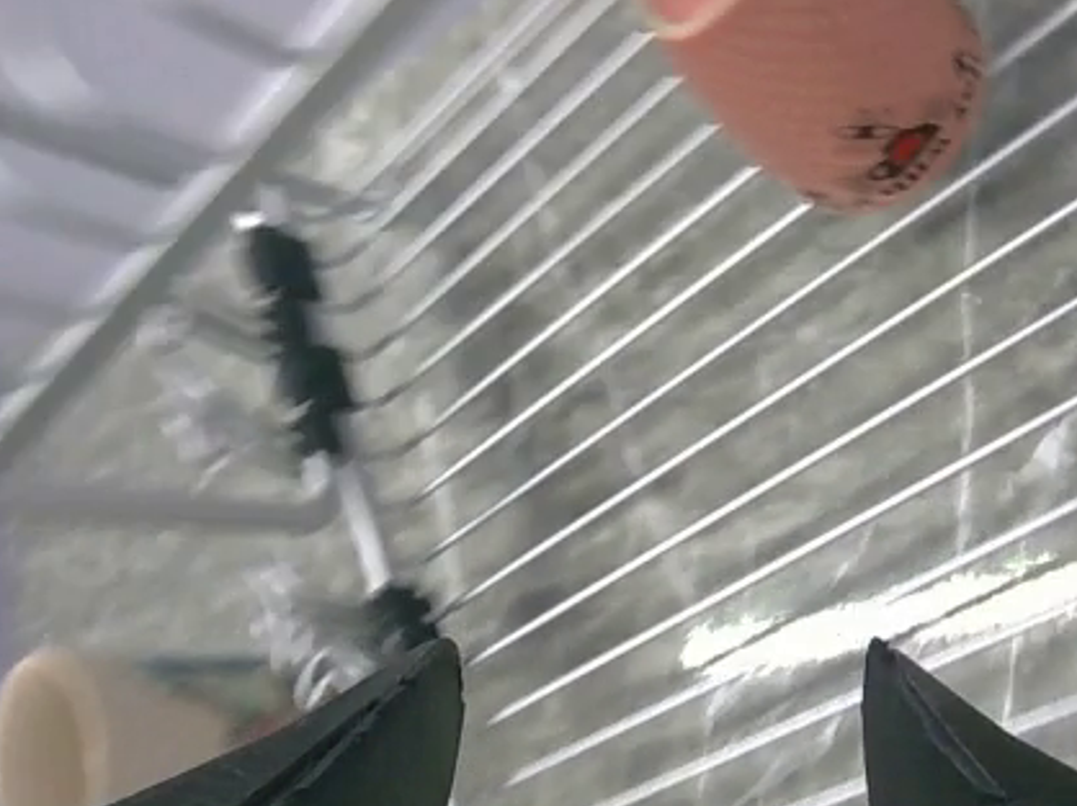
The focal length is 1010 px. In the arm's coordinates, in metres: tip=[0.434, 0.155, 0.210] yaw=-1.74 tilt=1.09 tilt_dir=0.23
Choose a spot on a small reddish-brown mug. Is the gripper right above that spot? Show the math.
Small reddish-brown mug: at (815, 50)
Going straight down, the gripper lands at: (1056, 650)
Offset right in the picture ≈ -0.019 m
Offset up in the picture ≈ 0.142 m
Picture right, in the arm's axes = (cos(yaw), sin(yaw)) = (cos(-1.74), sin(-1.74)) = (-0.168, -0.986)
Picture up, in the arm's axes = (-sin(yaw), cos(yaw)) = (0.986, -0.168)
Move = offset right × picture right + offset up × picture up = -0.019 × (-0.168, -0.986) + 0.142 × (0.986, -0.168) = (0.143, -0.005) m
New position = tip + move = (0.434, 0.155) + (0.143, -0.005) = (0.577, 0.150) m
Length of the move = √(0.143² + (-0.005)²) = 0.143 m
Lined up (within 0.02 m)? 0.143 ≥ 0.02, so no
